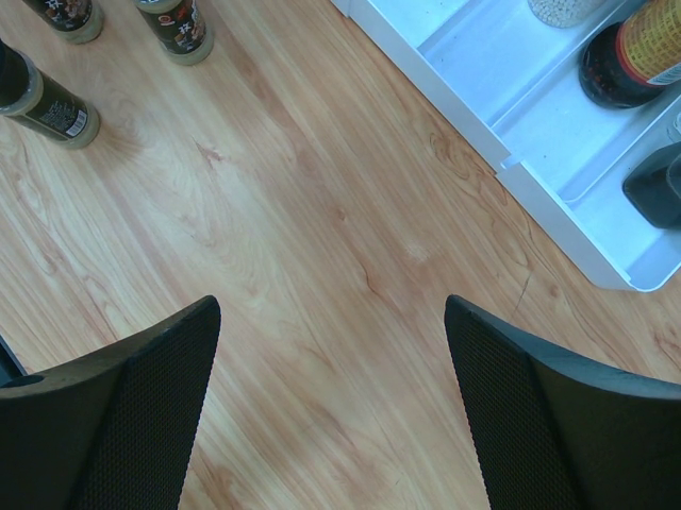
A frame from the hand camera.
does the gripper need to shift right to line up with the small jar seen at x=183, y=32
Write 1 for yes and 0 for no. 0
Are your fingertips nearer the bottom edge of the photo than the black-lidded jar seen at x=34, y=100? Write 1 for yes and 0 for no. 1.
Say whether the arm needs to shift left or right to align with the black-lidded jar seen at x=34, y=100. Left.
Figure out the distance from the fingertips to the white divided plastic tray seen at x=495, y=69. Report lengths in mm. 280mm.
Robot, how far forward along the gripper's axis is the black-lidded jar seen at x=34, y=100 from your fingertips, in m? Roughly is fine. 0.15m.
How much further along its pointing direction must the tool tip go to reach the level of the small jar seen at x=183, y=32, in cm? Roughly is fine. 22cm.
